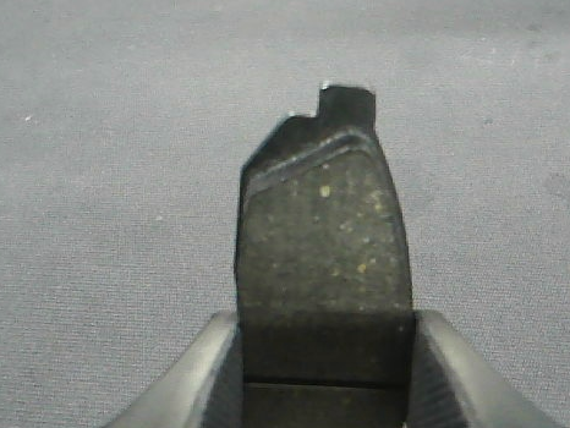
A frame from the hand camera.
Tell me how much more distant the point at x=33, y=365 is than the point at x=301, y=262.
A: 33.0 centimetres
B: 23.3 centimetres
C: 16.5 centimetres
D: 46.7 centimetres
B
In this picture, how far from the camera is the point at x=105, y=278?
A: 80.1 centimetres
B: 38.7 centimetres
B
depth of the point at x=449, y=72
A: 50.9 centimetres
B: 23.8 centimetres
A
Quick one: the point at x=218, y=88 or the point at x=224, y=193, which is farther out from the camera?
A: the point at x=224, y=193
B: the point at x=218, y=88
B
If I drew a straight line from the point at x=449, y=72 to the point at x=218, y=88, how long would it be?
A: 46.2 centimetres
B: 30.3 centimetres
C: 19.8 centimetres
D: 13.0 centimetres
C
